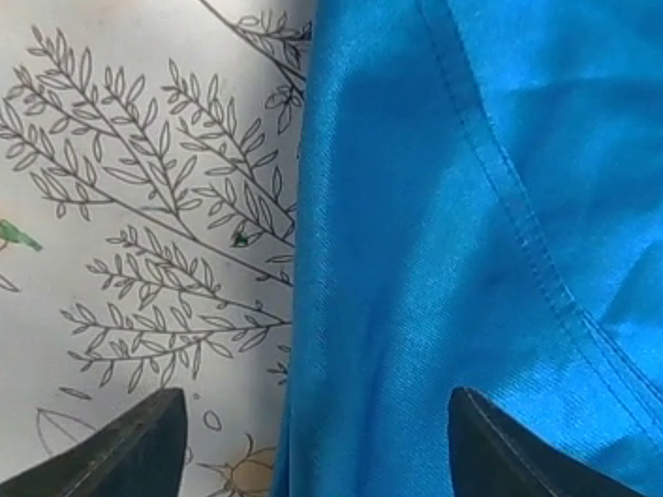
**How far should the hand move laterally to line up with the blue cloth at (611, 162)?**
I'd say 7 cm to the right.

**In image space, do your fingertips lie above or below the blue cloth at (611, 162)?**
In the picture, the fingertips are below the blue cloth at (611, 162).

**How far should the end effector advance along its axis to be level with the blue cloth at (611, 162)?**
6 cm along the approach axis.

